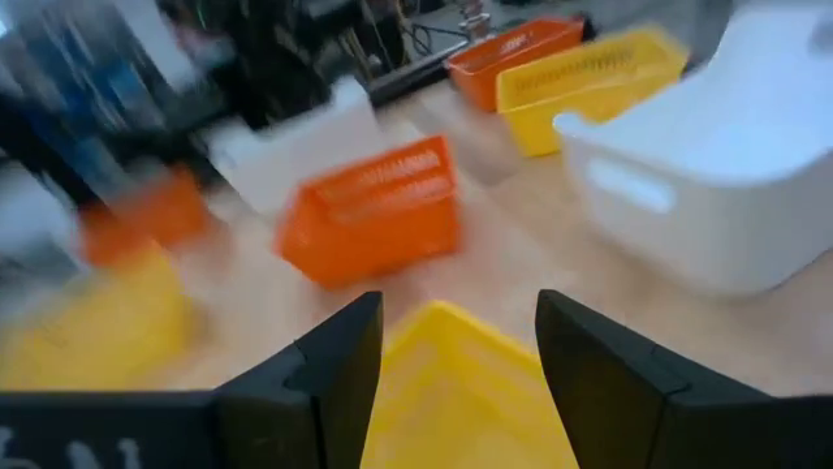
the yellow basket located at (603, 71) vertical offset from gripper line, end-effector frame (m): 0.065 up
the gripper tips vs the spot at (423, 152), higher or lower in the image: lower
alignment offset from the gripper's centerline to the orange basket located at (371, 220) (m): 0.047 left; 0.042 down
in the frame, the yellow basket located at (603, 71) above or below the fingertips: above
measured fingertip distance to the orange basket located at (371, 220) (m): 0.211
